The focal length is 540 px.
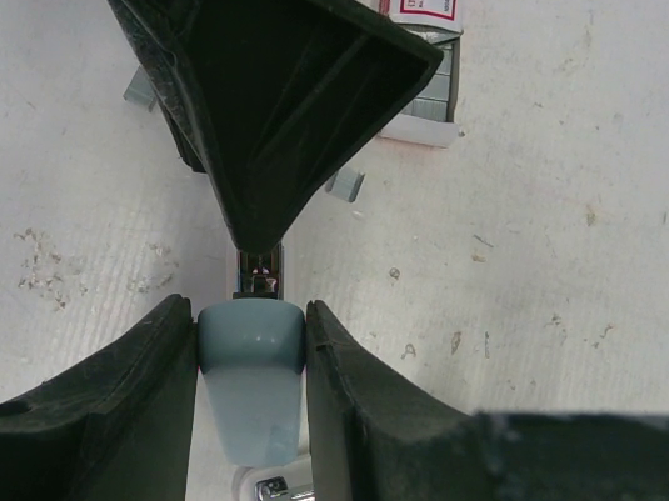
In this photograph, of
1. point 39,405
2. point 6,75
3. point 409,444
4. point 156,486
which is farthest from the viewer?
point 6,75

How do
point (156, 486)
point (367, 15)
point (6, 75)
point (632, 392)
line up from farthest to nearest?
point (632, 392) > point (6, 75) > point (367, 15) > point (156, 486)

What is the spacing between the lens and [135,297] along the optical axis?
232 millimetres

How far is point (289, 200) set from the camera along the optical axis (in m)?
0.156

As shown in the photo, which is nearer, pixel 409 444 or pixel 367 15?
pixel 409 444

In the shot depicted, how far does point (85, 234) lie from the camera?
227mm

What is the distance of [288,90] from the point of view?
131 millimetres

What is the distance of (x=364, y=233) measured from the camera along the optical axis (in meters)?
0.261

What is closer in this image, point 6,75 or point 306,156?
point 306,156

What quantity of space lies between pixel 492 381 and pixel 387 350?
5.6 centimetres

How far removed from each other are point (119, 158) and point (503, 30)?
0.657 ft

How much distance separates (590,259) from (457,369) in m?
0.091

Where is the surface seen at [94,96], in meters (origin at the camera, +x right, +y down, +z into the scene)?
(-0.107, -0.069, 0.230)

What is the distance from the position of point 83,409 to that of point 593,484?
61 mm

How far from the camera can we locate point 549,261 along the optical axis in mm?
285

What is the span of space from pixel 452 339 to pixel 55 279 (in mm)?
186

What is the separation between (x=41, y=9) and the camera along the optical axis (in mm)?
226

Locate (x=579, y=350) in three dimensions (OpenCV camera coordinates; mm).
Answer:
(122, 50, 288)

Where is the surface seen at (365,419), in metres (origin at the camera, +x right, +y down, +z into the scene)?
(0.004, 0.021, 0.069)

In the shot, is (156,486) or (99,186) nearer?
(156,486)

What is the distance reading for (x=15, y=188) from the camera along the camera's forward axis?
0.220 m

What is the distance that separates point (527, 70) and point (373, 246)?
0.122m

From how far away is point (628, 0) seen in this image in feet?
0.997
